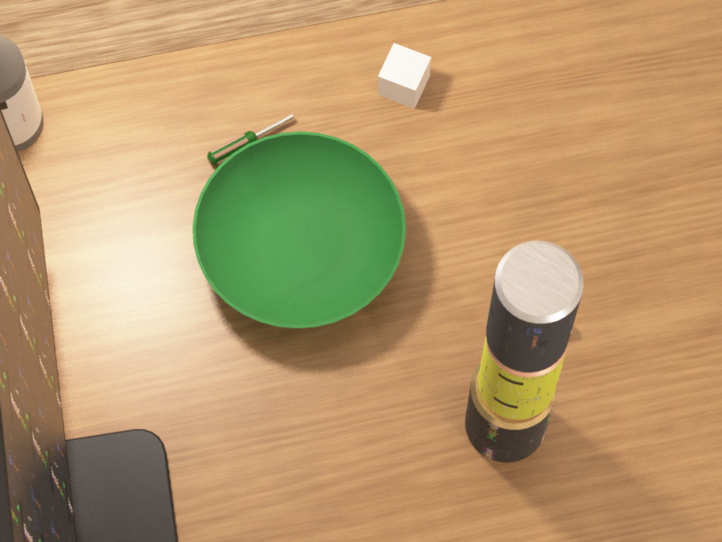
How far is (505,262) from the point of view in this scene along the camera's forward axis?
144.1 cm

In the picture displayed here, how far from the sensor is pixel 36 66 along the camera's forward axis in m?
2.89

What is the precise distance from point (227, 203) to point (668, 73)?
1.483 ft

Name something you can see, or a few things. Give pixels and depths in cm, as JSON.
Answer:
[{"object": "can", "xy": [533, 305], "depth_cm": 142.8}, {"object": "cube", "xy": [404, 75], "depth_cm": 185.2}]

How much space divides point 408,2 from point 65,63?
52.3 centimetres

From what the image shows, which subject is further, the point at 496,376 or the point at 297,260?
the point at 297,260

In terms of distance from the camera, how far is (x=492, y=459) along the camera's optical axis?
174.5cm

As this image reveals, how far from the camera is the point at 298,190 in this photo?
184.3cm

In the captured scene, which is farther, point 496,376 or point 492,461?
point 492,461

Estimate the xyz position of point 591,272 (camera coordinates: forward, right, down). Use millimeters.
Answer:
(1819, 216, 1)

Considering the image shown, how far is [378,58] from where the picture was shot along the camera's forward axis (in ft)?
6.24

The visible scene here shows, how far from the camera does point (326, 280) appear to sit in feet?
5.94

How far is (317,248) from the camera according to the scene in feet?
5.98

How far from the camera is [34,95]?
71.89 inches

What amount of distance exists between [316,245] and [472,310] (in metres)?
0.16

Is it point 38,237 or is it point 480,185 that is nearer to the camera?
point 38,237

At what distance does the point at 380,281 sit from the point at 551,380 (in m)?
0.26

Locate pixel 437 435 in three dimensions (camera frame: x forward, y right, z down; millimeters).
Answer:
(1760, 70, 150)
